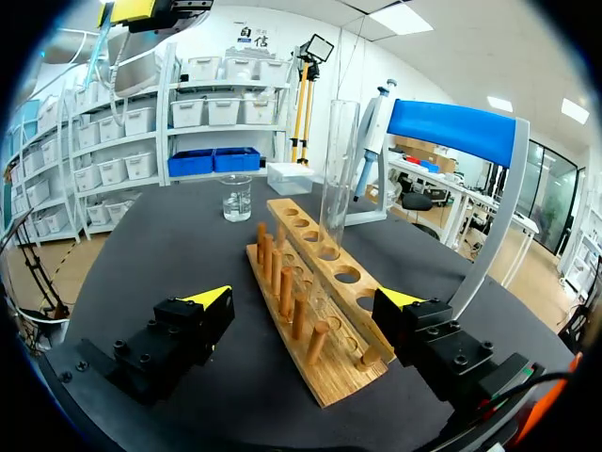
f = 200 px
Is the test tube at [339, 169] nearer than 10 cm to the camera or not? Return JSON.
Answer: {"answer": false}
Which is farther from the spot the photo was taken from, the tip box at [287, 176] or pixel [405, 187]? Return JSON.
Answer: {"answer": "pixel [405, 187]"}
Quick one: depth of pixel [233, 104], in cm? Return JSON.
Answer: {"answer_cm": 135.6}
